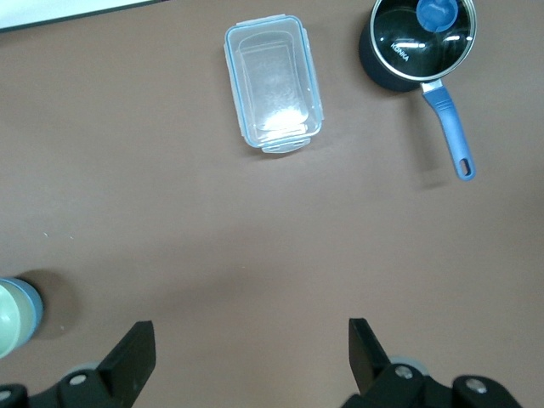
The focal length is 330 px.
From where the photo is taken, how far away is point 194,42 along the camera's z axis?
0.603 m

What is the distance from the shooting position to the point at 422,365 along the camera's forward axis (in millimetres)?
645

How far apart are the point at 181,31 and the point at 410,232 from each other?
1.875 ft

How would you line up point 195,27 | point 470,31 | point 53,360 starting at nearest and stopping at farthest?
1. point 470,31
2. point 195,27
3. point 53,360

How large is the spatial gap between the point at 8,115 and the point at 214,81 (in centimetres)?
39.3

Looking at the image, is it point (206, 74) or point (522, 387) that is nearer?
point (206, 74)

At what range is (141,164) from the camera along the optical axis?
618 mm

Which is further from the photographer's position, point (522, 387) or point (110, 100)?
point (522, 387)

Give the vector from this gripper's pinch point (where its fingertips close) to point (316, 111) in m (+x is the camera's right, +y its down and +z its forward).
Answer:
(0.083, -0.218, 0.393)

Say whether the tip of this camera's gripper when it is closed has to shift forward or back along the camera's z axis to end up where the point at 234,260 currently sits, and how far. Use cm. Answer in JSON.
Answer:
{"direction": "forward", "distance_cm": 46.6}

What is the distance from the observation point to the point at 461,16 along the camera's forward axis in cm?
51.5

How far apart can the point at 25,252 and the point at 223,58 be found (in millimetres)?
530

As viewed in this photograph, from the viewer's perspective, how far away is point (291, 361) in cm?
64.3

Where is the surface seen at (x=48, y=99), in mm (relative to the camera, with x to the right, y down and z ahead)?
(-421, -197, 609)

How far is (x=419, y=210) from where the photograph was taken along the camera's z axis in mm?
626

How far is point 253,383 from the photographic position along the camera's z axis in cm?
64.6

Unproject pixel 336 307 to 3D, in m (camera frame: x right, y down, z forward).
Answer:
(0.120, 0.198, 0.637)

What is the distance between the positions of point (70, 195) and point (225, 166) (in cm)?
30.2

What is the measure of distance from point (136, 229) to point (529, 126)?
0.772m

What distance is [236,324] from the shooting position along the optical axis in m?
0.638

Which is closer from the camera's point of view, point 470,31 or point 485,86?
point 470,31

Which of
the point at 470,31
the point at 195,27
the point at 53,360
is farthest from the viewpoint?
the point at 53,360

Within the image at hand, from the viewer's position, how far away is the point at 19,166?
0.617 meters

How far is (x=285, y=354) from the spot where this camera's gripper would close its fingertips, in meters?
0.533

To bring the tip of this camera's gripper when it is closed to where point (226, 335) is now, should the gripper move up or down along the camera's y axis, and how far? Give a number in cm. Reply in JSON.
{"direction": "down", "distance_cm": 19.4}

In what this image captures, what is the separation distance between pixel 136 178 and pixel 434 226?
1.889ft

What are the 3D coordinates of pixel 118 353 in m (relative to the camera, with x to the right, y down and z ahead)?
(-0.057, 0.054, 0.119)
